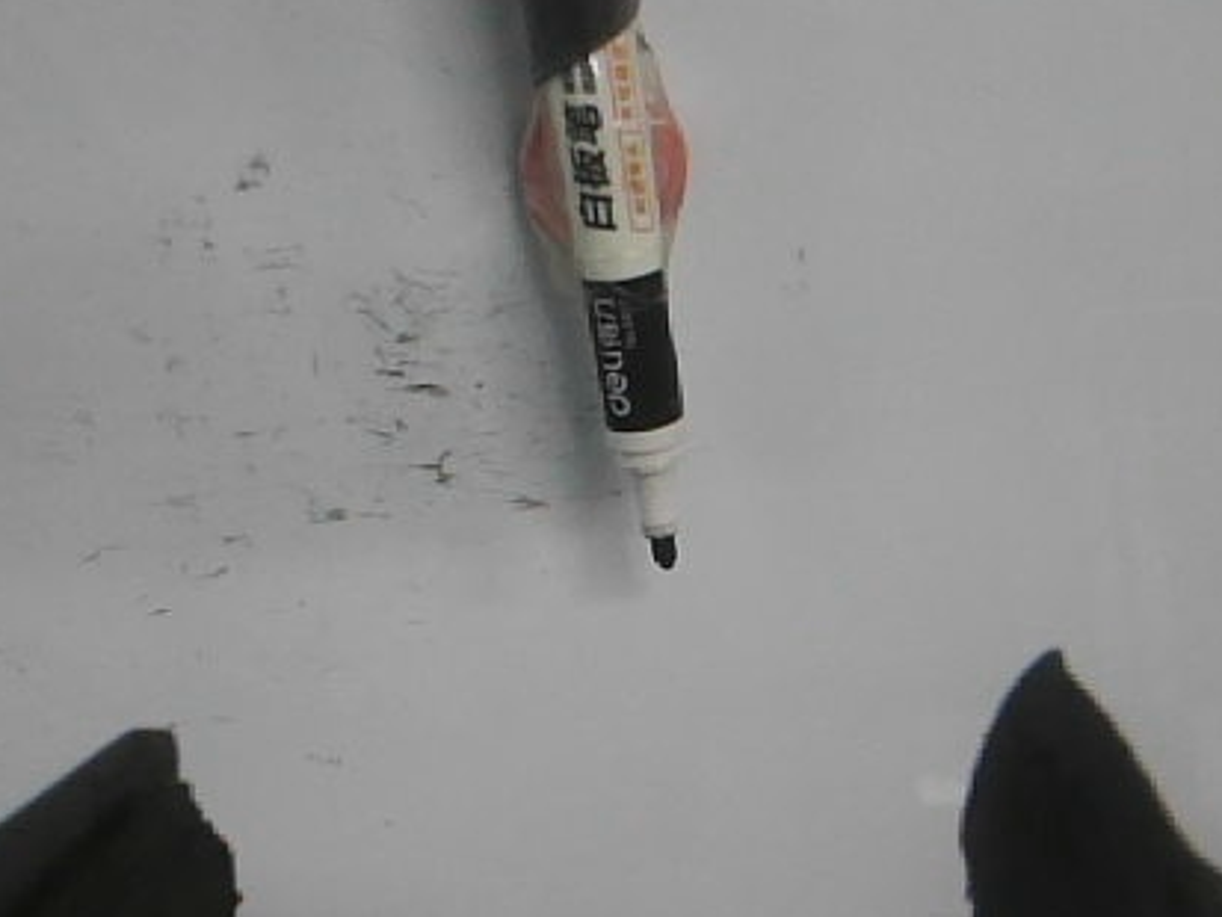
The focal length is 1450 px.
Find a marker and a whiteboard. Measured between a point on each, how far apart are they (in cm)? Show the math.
Marker: pixel (602, 158), depth ≈ 23.6 cm
Whiteboard: pixel (128, 368), depth ≈ 27.4 cm
Offset in the image plane ≈ 9.4 cm
Depth offset = 27.4 - 23.6 = 3.8 cm
Total distance = √(offset in the image plane² + depth offset²) = √(9.4² + 3.8²) = 10.1 cm
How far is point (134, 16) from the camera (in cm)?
24.9
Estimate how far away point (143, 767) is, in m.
0.104
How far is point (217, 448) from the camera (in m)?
0.281
